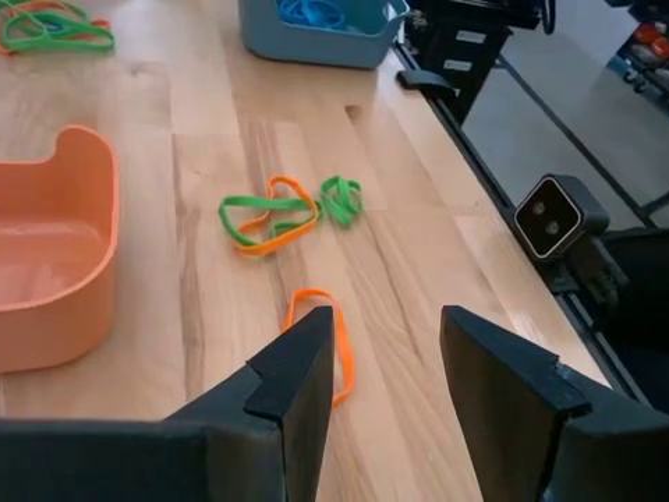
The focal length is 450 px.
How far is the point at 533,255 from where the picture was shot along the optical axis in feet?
1.01

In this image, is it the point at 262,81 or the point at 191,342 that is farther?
the point at 262,81

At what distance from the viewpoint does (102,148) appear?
0.679 ft

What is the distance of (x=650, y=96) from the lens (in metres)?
2.93

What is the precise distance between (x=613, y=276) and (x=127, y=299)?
0.902 feet

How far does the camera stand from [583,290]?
0.29 metres

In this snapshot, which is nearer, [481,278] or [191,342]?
[191,342]

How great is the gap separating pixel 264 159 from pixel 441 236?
0.441 ft

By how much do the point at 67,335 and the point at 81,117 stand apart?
191mm

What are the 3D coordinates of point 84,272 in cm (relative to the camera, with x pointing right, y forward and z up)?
(-12.4, 22.6, -1.1)

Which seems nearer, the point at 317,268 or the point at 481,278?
the point at 317,268

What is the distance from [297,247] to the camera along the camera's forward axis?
272 mm

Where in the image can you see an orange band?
[344,349]

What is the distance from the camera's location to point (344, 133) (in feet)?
1.20

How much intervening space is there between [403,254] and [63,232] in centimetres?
19.2

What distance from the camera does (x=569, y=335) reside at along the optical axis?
10.80 inches

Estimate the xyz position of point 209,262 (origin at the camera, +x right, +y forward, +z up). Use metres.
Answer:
(-0.068, 0.250, -0.007)

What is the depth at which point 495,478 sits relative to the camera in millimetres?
77
